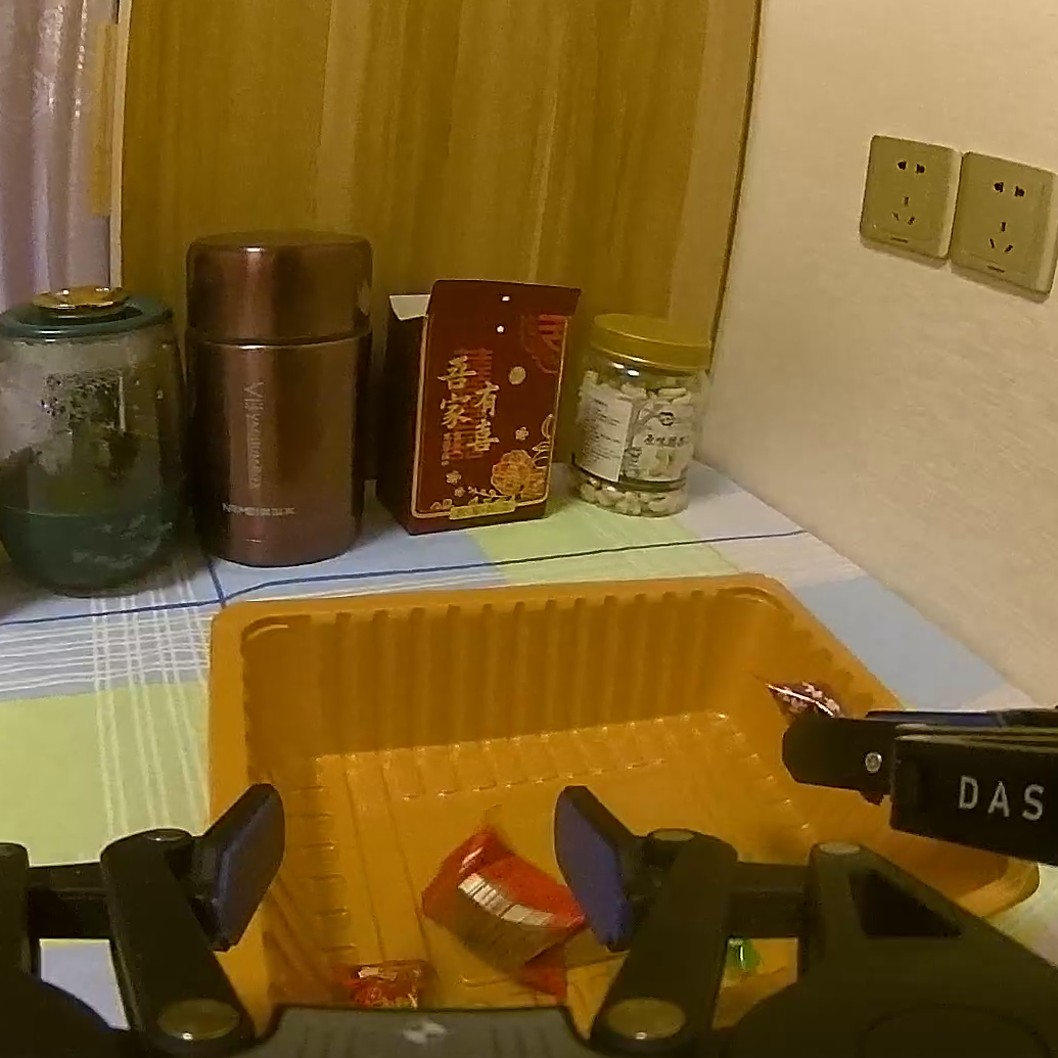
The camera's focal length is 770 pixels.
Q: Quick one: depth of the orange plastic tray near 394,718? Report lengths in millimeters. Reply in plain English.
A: The orange plastic tray near 394,718 sits 325 millimeters from the camera.
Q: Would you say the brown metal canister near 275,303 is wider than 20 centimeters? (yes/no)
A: no
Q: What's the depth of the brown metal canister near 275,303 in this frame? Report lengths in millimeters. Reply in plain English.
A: The estimated depth of the brown metal canister near 275,303 from the camera is 386 millimeters.
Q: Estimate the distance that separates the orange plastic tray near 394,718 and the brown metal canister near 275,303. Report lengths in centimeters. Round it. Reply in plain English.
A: Measured point to point, the orange plastic tray near 394,718 and the brown metal canister near 275,303 are 23 centimeters apart.
